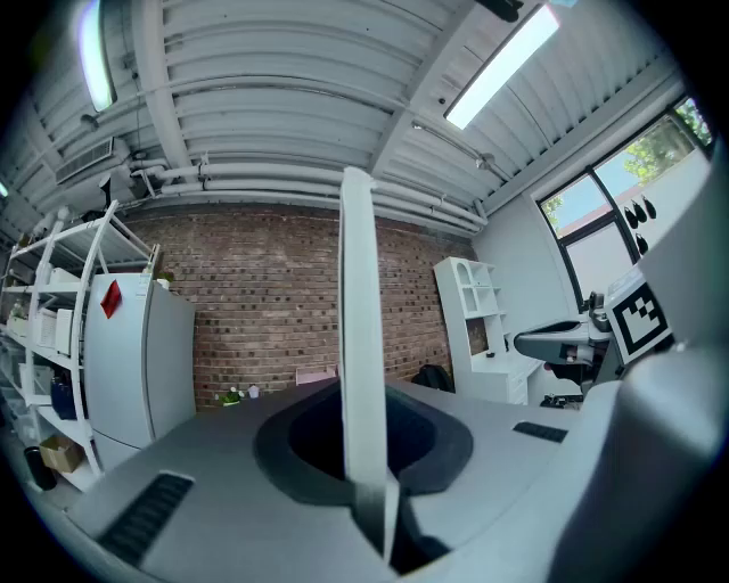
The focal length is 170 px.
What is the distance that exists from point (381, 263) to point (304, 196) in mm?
977

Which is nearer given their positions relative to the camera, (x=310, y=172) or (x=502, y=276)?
(x=310, y=172)

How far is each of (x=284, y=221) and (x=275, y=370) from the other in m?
1.289

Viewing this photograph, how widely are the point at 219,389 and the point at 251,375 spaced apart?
0.273 meters

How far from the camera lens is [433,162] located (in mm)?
1591

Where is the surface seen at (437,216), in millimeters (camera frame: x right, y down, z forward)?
(921, -922, 1927)

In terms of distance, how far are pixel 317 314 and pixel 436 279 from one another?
4.420ft

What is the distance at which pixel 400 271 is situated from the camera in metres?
1.778

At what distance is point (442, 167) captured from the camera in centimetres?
166.6

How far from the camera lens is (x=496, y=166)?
1566 mm

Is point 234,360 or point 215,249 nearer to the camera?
point 234,360

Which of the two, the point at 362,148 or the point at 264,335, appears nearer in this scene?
the point at 264,335

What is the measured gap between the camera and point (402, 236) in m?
1.960

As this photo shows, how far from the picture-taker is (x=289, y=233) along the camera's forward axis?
4.768 feet

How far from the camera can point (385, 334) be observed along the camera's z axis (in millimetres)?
1509

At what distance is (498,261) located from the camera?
212.5cm

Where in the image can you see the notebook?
[357, 342]

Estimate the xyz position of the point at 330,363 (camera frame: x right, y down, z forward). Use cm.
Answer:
(-24.9, 56.1, 126.7)
